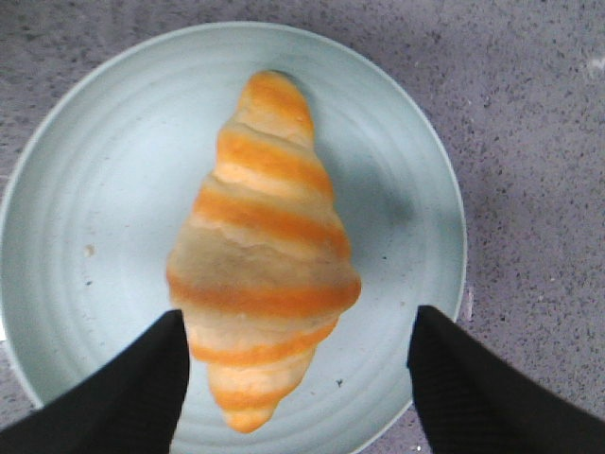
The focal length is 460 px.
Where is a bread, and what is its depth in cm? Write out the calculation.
Location: (263, 279)
Edge pixels: (167, 278), (342, 225)
Size in the image = √((342 - 167)² + (278 - 225)²) = 183 px
Physical size ≈ 7.6 cm
Distance = focal length · physical size / size in the image = 460 · 7.6 / 183 = 19.1 cm
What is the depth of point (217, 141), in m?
0.193
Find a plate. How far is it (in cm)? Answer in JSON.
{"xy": [110, 170], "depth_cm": 20.1}
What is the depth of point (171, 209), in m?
0.211
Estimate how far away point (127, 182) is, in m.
0.204
